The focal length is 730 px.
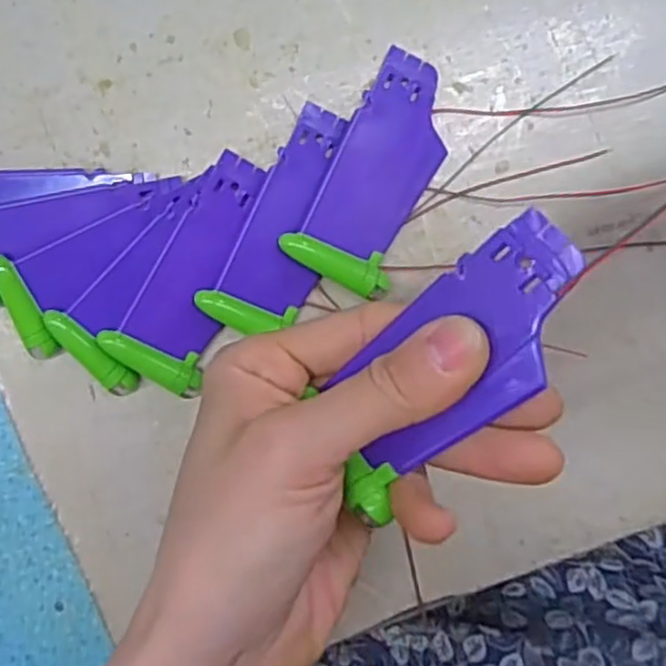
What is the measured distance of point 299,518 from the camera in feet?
0.623

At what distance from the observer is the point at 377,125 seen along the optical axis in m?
0.274

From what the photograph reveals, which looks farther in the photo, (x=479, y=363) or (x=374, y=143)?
(x=374, y=143)

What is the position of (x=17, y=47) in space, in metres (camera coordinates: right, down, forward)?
(-0.132, -0.119, 0.274)

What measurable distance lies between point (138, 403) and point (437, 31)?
0.190 m

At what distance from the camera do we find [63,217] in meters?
0.270

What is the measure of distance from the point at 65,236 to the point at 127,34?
8.7 centimetres

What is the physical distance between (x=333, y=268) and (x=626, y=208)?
11.1cm

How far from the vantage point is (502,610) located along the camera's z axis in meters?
0.414

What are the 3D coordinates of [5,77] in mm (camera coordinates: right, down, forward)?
(-137, -107, 275)

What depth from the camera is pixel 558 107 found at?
283mm

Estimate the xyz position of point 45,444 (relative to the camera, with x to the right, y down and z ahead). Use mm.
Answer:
(-118, 44, 292)

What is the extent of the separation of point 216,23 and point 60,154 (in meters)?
0.084

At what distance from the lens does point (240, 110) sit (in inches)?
11.01

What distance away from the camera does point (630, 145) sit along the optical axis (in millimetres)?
283

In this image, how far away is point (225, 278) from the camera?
274 mm

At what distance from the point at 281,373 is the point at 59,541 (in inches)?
5.55

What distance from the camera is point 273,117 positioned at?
28.1 centimetres

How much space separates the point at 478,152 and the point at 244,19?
10.6 centimetres
